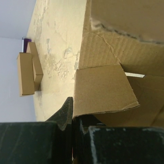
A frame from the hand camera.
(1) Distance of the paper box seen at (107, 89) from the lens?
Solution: 3.9 inches
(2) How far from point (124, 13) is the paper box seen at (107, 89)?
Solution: 2.2 inches
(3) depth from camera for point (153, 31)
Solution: 3.9 inches
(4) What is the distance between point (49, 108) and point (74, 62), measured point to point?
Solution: 10.0 inches
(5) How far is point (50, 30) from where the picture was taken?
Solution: 18.3 inches
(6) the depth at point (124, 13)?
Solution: 3.8 inches
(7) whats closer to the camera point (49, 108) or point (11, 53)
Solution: point (49, 108)
